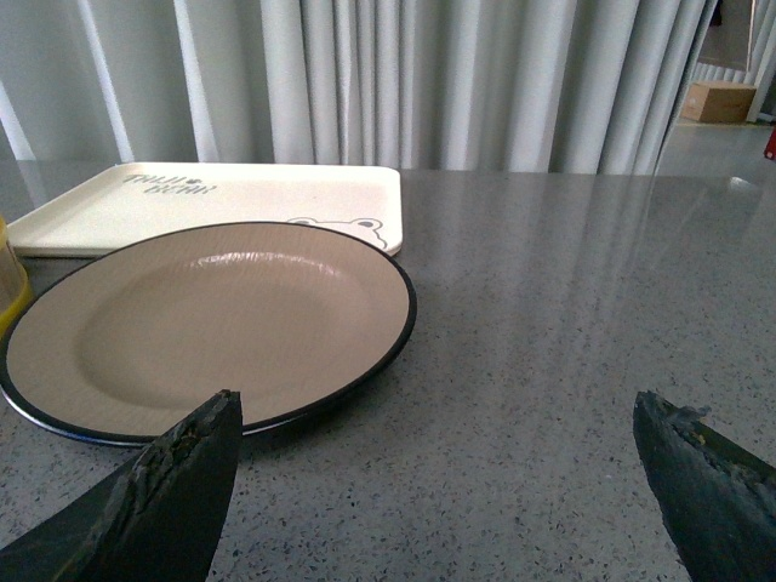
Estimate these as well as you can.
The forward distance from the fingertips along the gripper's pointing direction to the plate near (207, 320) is 19.2 centimetres.
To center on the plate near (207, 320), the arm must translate left.
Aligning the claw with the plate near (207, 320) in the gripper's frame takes 12.8 centimetres to the left and 10.4 centimetres down.
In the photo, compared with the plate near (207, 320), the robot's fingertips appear lower.
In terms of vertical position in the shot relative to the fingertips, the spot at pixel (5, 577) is further down.
